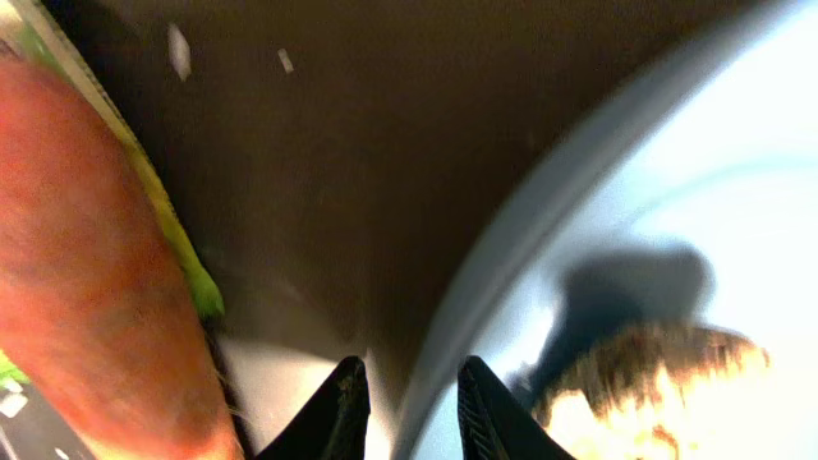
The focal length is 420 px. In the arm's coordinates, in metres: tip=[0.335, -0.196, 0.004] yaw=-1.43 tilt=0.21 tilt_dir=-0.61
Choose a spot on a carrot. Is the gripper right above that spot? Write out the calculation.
Carrot: pixel (90, 281)
Where the gripper would land: (403, 355)
Offset right in the image ~ -0.054 m
Offset up in the image ~ 0.032 m
Image right, in the arm's axes = (cos(yaw), sin(yaw)) = (cos(-1.43), sin(-1.43)) = (0.140, -0.990)
Image up, in the arm's axes = (-sin(yaw), cos(yaw)) = (0.990, 0.140)
Move = offset right * image right + offset up * image up = -0.054 * (0.140, -0.990) + 0.032 * (0.990, 0.140) = (0.024, 0.058) m
Target = tip + move = (0.335, -0.196) + (0.024, 0.058) = (0.359, -0.138) m
Distance to move = sqrt(0.024**2 + 0.058**2) = 0.063 m
Lined up (within 0.02 m)? 0.063 >= 0.02, so no
